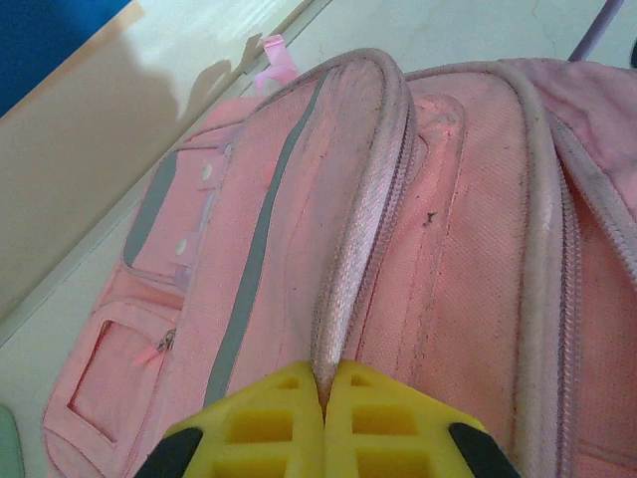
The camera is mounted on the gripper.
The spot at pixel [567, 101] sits 12.7 centimeters from the camera.
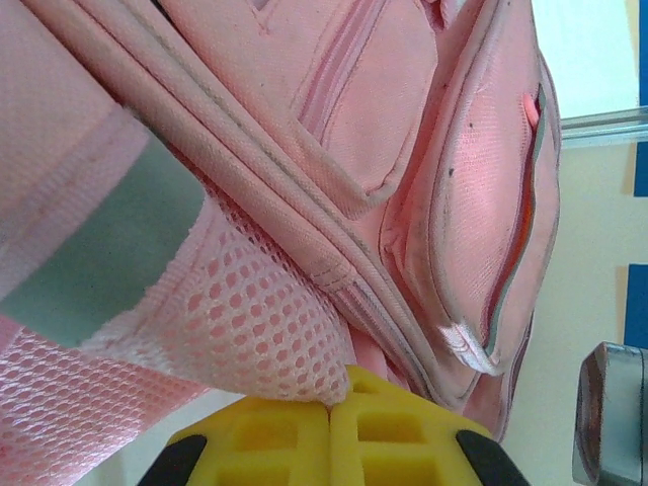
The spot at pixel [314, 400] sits 7.2 centimeters from the camera.
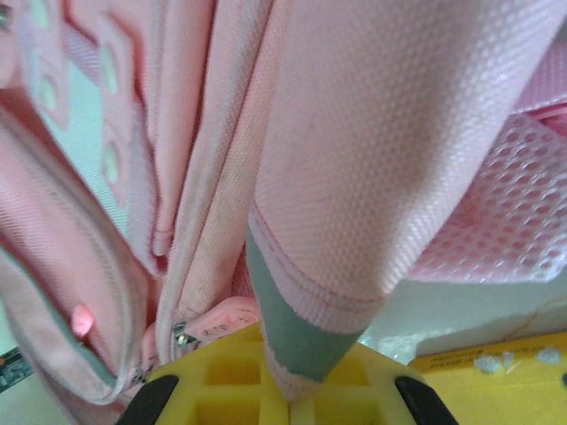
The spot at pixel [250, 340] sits 7.9 centimeters from the camera.
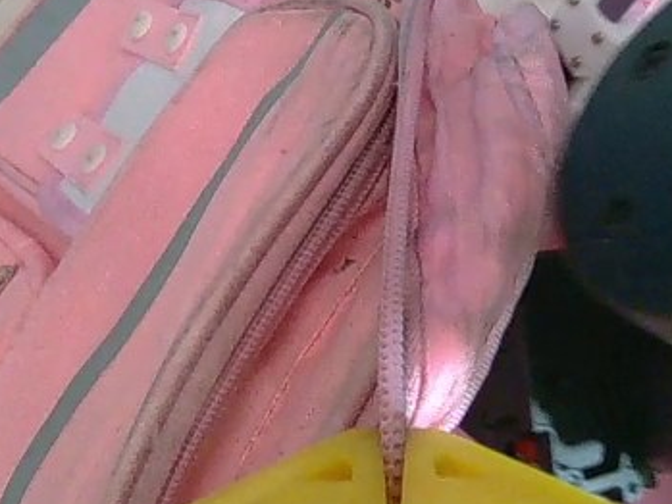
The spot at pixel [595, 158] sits 11.0 centimeters from the camera.
